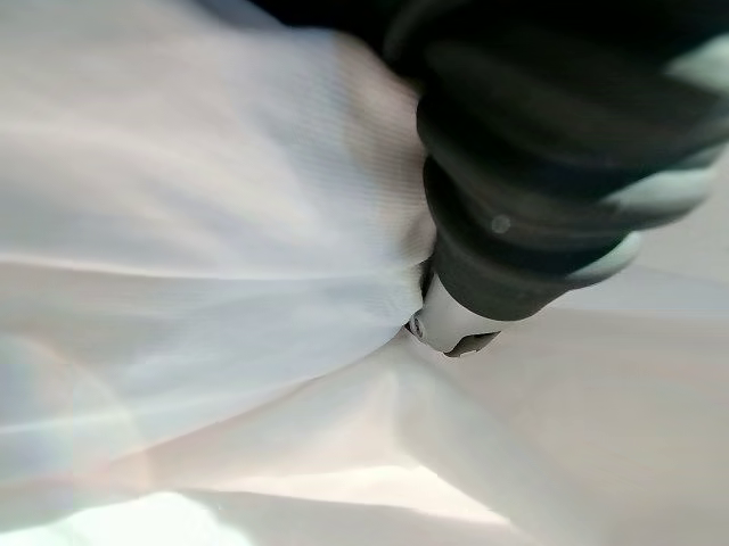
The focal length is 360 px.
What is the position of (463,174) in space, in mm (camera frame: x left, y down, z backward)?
(-25, -33, -100)

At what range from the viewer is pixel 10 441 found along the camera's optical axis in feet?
0.444

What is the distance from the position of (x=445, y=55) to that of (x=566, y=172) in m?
0.036

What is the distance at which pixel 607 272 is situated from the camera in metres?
0.094

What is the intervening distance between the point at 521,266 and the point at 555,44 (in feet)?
0.146

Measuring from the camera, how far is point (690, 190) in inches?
2.37

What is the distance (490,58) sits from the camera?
2.52 inches

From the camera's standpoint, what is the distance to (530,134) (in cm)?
8.3

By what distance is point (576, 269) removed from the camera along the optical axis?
8.8cm

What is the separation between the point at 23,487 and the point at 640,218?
0.225 meters

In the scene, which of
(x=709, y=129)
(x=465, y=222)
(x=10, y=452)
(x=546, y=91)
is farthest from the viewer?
(x=10, y=452)

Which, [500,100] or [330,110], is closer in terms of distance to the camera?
[500,100]

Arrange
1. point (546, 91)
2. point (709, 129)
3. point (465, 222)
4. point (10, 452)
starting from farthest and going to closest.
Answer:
point (10, 452)
point (465, 222)
point (546, 91)
point (709, 129)

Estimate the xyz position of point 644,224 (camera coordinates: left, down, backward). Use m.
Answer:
(-0.054, -0.014, -0.072)

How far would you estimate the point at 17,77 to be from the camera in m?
0.102

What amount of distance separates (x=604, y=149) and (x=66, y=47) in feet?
0.486

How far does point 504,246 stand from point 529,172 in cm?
1.8

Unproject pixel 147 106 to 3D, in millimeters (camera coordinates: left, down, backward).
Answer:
(66, -55, -105)

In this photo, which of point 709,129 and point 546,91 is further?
point 546,91

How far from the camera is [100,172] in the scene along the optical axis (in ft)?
0.247

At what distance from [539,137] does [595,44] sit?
0.061ft

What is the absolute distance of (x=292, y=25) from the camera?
7.7cm
